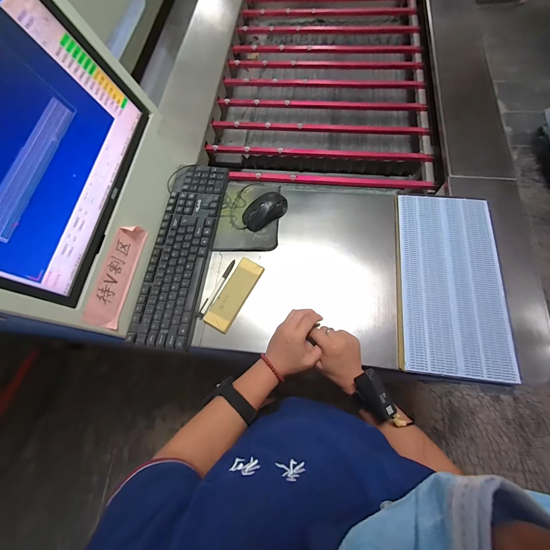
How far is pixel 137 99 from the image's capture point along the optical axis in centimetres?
57.9

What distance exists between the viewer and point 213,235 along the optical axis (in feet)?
1.98

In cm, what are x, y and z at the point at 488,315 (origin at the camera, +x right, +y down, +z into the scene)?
(39.6, 7.6, 50.8)

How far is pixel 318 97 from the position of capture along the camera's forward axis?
1.15 m

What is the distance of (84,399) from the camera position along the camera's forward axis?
1.42 meters

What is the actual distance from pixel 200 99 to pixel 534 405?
1872 mm

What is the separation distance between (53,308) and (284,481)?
0.42 m

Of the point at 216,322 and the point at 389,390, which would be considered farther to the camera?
the point at 389,390

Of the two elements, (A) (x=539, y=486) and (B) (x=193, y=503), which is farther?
(A) (x=539, y=486)

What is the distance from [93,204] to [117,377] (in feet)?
4.08

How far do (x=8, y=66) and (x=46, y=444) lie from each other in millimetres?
1588

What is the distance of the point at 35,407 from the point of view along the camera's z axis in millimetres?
1368

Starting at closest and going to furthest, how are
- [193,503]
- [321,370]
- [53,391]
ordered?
[193,503]
[321,370]
[53,391]

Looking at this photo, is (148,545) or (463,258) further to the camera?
(463,258)

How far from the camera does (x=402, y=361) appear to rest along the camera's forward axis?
0.49 m

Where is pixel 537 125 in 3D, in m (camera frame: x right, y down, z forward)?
(1.666, -0.946, 1.732)

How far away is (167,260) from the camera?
1.882ft

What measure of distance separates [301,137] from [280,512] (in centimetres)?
107.7

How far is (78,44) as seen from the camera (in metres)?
0.47

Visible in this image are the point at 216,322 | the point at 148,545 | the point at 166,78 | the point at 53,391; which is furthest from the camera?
the point at 53,391

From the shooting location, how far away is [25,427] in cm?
134.7

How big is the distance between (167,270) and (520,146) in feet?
8.12

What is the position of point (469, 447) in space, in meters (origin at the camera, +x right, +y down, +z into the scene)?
(0.865, 0.768, 1.218)
